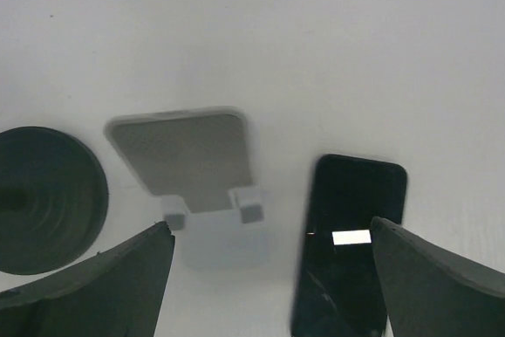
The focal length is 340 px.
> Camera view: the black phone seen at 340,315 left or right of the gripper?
right
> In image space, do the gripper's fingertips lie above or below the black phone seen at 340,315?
above
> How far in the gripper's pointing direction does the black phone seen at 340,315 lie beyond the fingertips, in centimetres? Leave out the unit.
0.6
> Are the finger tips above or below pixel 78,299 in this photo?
above
